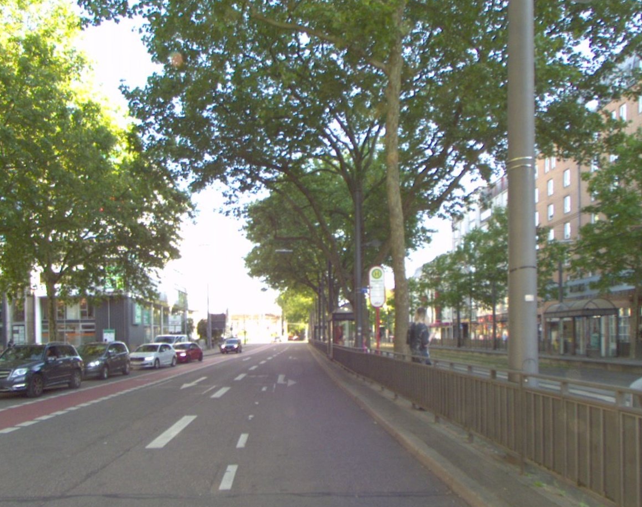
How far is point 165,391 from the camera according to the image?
50.8 ft

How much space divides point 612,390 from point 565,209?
46.6 m

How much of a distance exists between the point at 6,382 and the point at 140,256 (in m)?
18.5

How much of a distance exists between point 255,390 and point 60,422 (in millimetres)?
6518

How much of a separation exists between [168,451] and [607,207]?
982 inches

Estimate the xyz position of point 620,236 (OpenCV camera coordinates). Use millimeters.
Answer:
(14538, -564, 27390)

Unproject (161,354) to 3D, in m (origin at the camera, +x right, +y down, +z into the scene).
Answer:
(-9.19, 5.73, 27.39)

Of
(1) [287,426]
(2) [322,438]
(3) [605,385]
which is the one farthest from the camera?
(3) [605,385]

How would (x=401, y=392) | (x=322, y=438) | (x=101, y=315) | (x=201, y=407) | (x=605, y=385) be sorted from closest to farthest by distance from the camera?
(x=322, y=438), (x=401, y=392), (x=201, y=407), (x=605, y=385), (x=101, y=315)

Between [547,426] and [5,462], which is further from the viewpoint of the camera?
[5,462]

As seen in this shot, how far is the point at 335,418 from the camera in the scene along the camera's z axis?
9700 mm

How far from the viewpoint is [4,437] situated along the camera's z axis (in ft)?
26.5

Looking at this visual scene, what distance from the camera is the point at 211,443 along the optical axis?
24.7ft

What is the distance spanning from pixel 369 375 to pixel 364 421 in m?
3.93

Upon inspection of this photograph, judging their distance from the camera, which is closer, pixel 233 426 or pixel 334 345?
pixel 233 426

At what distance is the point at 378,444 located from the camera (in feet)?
24.0

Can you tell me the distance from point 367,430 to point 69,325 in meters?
57.5

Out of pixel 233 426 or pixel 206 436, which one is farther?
pixel 233 426

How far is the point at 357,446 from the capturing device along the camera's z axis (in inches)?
287

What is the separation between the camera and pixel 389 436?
24.8 ft

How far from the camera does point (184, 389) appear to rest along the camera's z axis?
1608 cm

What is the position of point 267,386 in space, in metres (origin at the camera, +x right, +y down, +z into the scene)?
(-1.89, 4.48, 16.43)

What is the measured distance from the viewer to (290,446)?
24.0 feet
